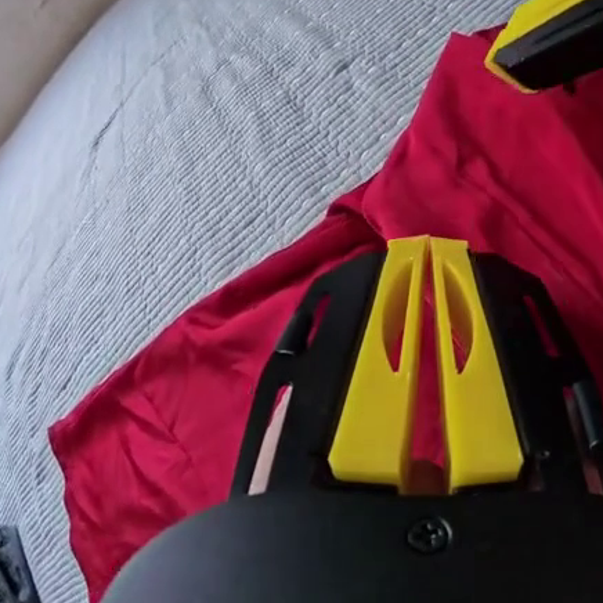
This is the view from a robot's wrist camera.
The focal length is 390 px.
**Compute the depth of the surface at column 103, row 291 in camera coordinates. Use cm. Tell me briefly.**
Looking through the camera, the surface at column 103, row 291 is about 49.3 cm away.

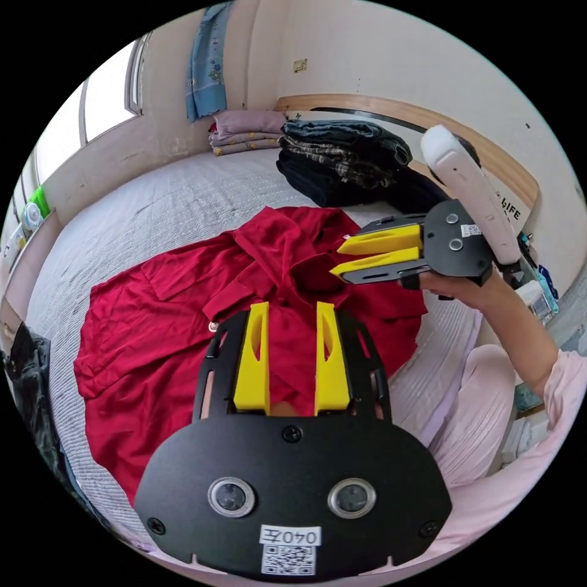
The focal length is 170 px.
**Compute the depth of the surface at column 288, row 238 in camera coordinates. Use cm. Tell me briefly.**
Looking through the camera, the surface at column 288, row 238 is about 39.5 cm away.

